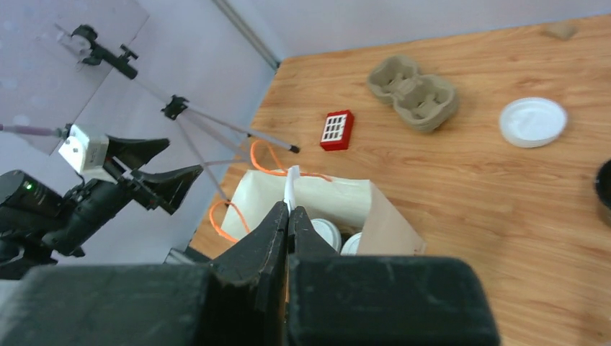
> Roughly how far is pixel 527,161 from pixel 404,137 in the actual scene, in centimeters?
22.9 cm
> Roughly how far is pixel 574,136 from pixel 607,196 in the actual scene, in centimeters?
16.4 cm
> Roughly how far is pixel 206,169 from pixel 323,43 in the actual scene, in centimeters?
52.1 cm
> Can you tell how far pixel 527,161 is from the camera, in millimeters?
522 mm
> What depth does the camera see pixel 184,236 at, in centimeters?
97.9 cm
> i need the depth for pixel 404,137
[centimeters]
67.7 cm
